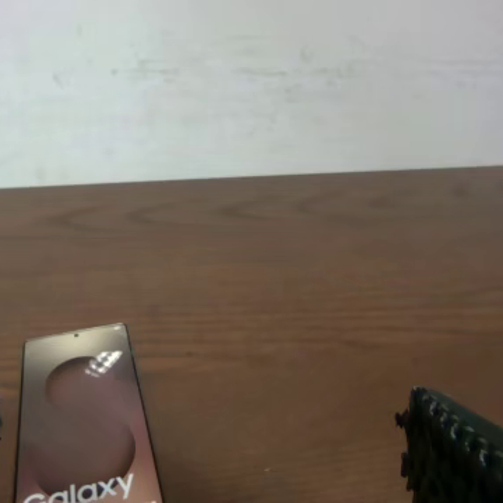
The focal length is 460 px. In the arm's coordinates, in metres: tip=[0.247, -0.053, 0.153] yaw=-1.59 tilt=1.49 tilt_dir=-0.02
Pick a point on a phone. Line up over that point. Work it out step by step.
Phone: at (80, 418)
Going straight down, the gripper lands: below the picture
Gap right in the picture ≈ -0.076 m
Gap up in the picture ≈ 0.125 m
Picture right, in the arm's axes = (cos(yaw), sin(yaw)) = (cos(-1.59), sin(-1.59)) = (-0.019, -1.000)
Picture up, in the arm's axes = (-sin(yaw), cos(yaw)) = (1.000, -0.019)
Move = gap right × picture right + gap up × picture up = -0.076 × (-0.019, -1.000) + 0.125 × (1.000, -0.019) = (0.126, 0.074) m
Target = tip + move = (0.247, -0.053) + (0.126, 0.074) = (0.373, 0.021) m
Distance to move = √(0.126² + 0.074²) = 0.146 m
Lined up before the move (within 0.02 m)? 0.146 ≥ 0.02, so no
